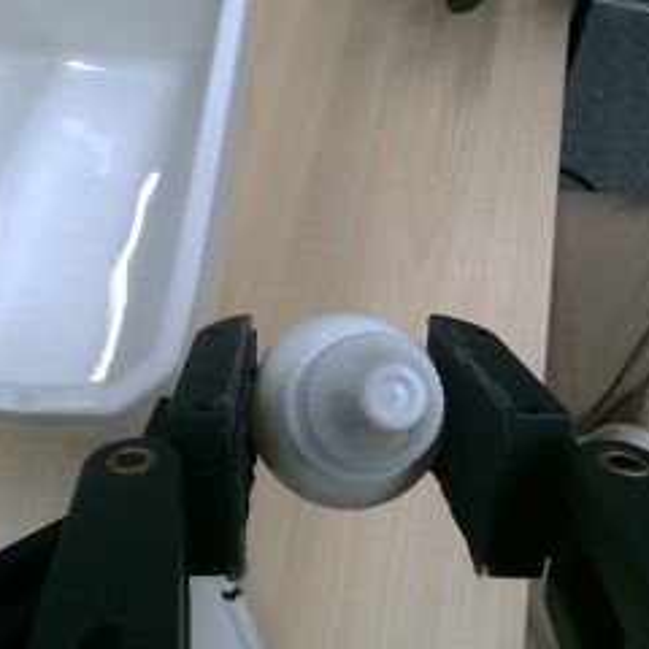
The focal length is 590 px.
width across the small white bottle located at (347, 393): 2.8 centimetres
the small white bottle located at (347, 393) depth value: 8.0 centimetres
